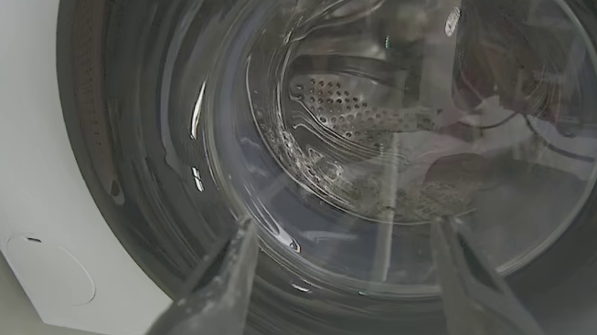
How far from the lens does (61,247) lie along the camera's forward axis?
0.521m

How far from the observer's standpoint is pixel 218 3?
324 millimetres

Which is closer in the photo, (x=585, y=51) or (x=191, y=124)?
(x=585, y=51)

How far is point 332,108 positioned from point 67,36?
0.204 meters

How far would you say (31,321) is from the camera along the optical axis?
0.611 m

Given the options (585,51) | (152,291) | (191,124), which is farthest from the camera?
(152,291)

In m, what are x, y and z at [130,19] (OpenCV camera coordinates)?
(-0.113, -0.101, 0.329)

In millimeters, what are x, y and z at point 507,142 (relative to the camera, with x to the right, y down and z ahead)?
(176, -22, 361)

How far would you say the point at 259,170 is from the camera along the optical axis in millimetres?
417

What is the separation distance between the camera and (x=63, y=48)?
0.348m

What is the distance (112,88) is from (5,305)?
1.269 feet

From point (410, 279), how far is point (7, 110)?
405 mm

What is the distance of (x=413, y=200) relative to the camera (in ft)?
1.381

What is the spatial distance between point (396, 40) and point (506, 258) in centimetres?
21.1

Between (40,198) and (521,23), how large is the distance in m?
0.476

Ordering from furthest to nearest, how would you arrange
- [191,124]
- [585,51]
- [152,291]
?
[152,291]
[191,124]
[585,51]

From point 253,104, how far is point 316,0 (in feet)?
0.340

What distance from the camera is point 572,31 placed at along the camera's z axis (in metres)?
0.270

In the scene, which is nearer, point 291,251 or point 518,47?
point 518,47

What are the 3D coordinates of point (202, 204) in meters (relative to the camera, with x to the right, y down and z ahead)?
(-0.081, 0.032, 0.399)

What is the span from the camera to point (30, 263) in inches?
21.83

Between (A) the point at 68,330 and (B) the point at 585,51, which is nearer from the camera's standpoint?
(B) the point at 585,51

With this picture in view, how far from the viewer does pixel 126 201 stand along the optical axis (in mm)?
397
